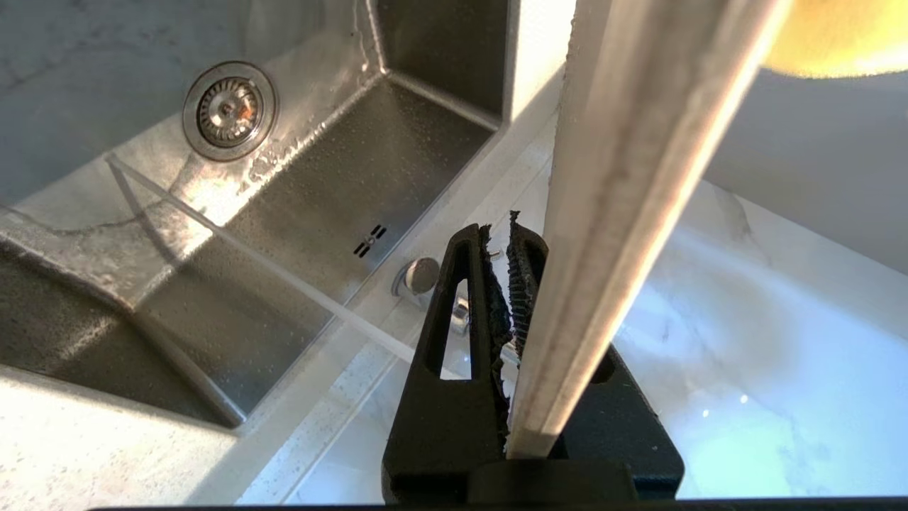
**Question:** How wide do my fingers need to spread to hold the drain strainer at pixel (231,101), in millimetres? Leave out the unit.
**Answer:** 112

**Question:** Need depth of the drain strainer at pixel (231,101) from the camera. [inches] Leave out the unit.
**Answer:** 19.9

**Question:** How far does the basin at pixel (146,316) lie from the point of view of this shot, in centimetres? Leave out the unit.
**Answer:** 51.5

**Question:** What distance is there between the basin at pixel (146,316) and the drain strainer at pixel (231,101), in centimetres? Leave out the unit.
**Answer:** 26.1

